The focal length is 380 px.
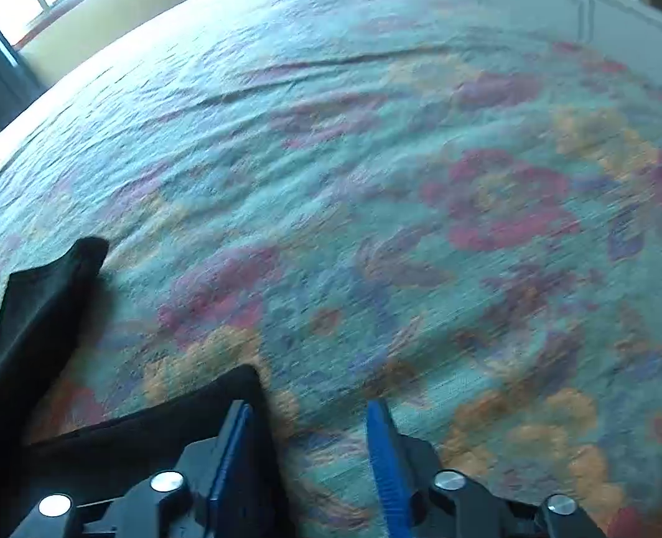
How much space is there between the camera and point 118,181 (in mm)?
289

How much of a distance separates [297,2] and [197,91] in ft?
1.03

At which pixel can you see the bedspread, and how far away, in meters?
(433, 191), 0.196 meters

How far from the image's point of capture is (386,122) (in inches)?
9.71

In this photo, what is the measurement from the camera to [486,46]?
0.960 feet

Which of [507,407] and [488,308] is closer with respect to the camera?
[507,407]

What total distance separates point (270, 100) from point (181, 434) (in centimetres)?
26.9

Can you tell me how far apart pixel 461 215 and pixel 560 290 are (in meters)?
0.06

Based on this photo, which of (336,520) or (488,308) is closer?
(336,520)

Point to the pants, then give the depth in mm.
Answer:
[17, 359], 169 mm

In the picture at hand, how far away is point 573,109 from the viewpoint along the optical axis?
21.6 centimetres

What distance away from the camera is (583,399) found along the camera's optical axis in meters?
0.11

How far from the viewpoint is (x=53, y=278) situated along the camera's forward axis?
212 mm

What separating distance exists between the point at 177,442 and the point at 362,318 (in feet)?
0.30

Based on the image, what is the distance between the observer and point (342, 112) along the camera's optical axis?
0.27m

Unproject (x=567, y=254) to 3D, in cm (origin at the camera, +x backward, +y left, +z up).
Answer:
(-15.3, -10.9, 0.9)

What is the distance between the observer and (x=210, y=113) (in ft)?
1.04

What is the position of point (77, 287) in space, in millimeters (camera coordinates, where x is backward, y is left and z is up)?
(-201, 157, -8)

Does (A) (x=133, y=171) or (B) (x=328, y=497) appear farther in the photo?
(A) (x=133, y=171)
